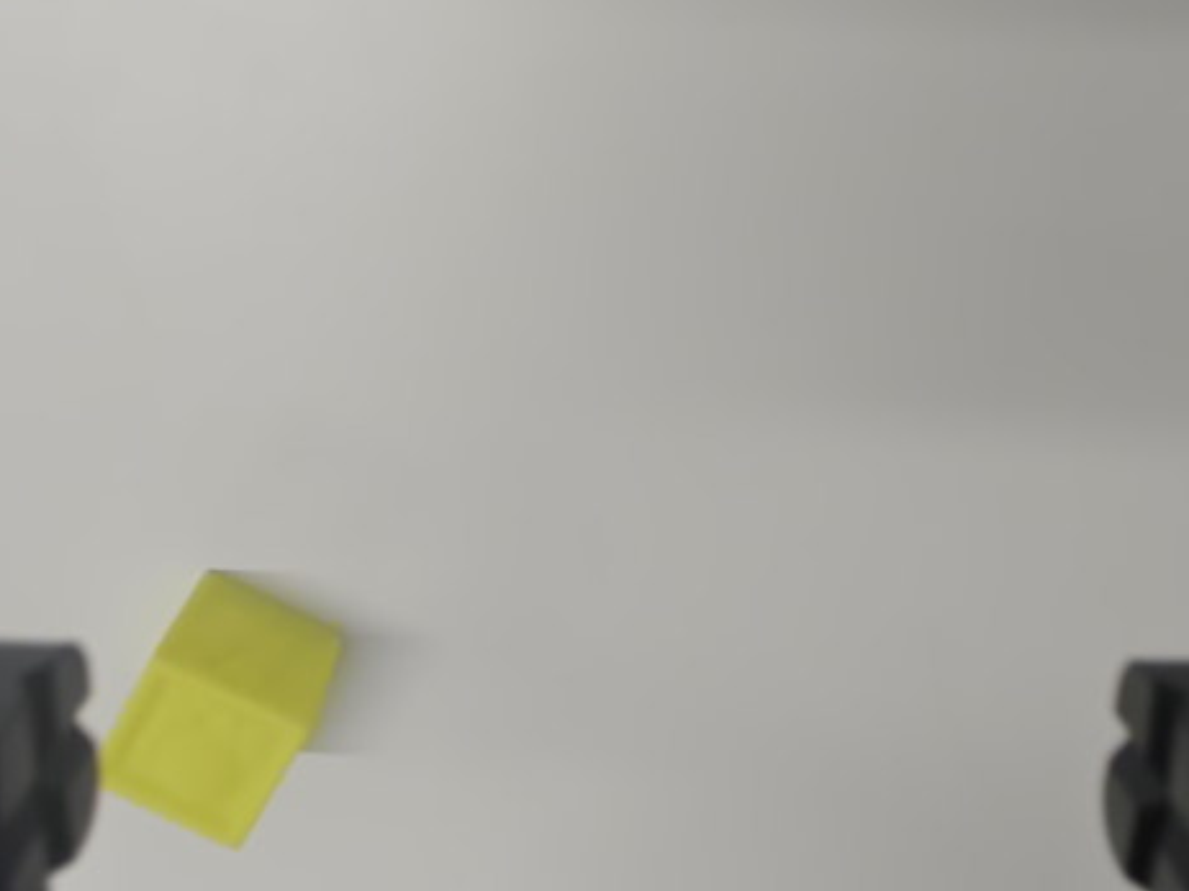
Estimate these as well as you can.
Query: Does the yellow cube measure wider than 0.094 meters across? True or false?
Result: False
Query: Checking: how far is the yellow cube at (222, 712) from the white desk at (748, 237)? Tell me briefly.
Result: About 0.225 meters, straight-line.
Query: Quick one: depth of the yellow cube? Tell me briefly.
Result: I'd estimate 0.415 meters.
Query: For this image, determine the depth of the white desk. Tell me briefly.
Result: Roughly 0.415 meters.
